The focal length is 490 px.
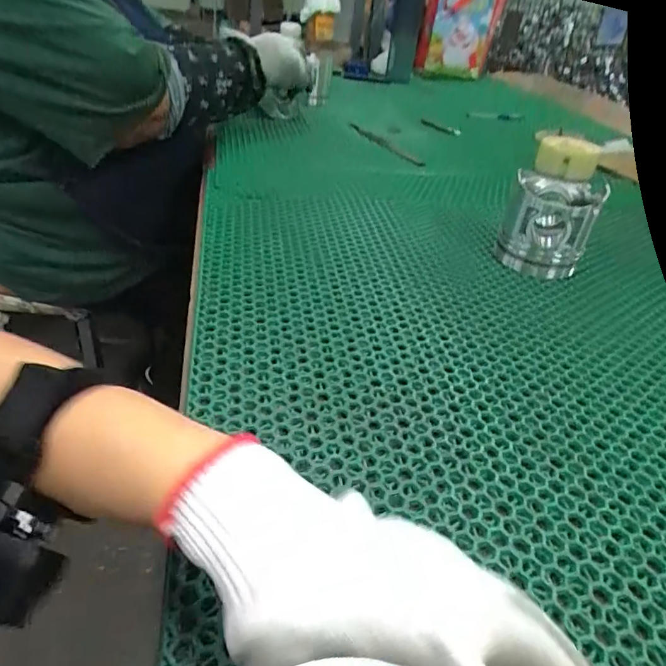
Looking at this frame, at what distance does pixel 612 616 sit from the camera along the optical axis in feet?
0.810

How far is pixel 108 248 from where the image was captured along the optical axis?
0.820 metres

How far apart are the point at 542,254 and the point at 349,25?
1408 mm

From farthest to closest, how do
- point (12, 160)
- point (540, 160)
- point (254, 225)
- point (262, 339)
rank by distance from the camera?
point (540, 160)
point (12, 160)
point (254, 225)
point (262, 339)

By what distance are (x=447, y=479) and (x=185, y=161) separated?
689mm

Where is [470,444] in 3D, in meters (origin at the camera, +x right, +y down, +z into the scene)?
(0.093, 0.075, 0.330)

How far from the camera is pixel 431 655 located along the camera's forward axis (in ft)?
0.500

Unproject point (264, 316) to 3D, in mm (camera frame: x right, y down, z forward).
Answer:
(-60, -14, 428)

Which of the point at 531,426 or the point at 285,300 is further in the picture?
the point at 285,300

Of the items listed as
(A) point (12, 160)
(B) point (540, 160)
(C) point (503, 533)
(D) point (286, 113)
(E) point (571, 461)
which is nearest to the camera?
(C) point (503, 533)

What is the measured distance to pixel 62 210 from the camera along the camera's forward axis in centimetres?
76.3

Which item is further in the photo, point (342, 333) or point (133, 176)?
point (133, 176)

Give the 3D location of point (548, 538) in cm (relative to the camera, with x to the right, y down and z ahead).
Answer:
(12.3, 11.7, 27.9)

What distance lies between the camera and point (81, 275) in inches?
34.16

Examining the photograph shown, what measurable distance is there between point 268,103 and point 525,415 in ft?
2.603

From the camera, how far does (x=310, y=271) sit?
50.6 centimetres

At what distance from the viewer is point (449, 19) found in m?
1.424

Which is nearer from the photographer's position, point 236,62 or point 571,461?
point 571,461

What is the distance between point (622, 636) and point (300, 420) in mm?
210

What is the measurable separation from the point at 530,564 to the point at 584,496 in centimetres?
6.7

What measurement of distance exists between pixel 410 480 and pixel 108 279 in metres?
0.757

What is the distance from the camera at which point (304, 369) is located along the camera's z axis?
377 mm

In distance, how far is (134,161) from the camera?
744 millimetres
